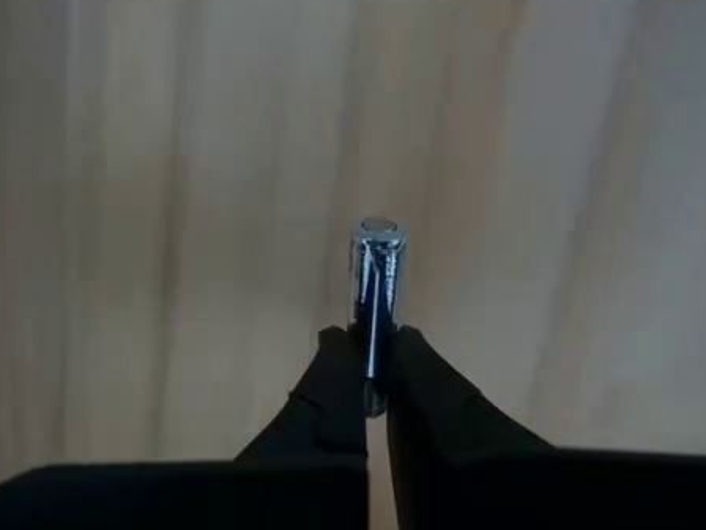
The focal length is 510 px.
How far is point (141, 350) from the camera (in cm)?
12.6
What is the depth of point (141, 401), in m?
0.13
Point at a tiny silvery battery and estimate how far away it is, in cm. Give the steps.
Position in the image: (377, 235)
Edge pixels: (373, 417), (379, 218)
Span in pixels = √((379 - 373)² + (417 - 218)²) = 199 px
True span ≈ 3.5 cm
Depth = focal length · true span / span in pixels = 510 · 3.5 / 199 = 9.0 cm
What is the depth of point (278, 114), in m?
0.11
